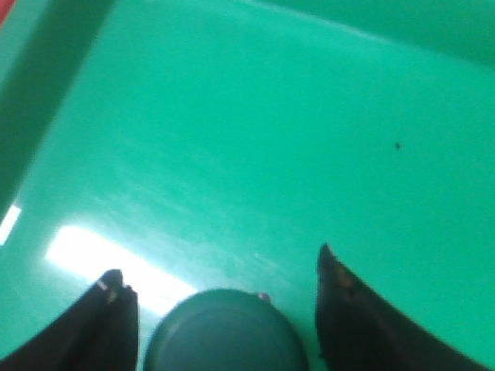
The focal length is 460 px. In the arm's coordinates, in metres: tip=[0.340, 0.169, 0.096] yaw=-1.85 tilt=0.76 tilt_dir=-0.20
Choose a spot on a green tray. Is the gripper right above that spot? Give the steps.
Green tray: at (181, 122)
Where the gripper would land: (226, 300)
Offset right in the picture ≈ -0.022 m
Offset up in the picture ≈ 0.085 m
Picture right, in the arm's axes = (cos(yaw), sin(yaw)) = (cos(-1.85), sin(-1.85)) = (-0.276, -0.961)
Picture up, in the arm's axes = (-sin(yaw), cos(yaw)) = (0.961, -0.276)
Move = offset right × picture right + offset up × picture up = -0.022 × (-0.276, -0.961) + 0.085 × (0.961, -0.276) = (0.088, -0.002) m
New position = tip + move = (0.340, 0.169) + (0.088, -0.002) = (0.428, 0.167) m
Distance to move = √(0.088² + (-0.002)²) = 0.088 m
Lined up (within 0.02 m)? 0.088 ≥ 0.02, so no
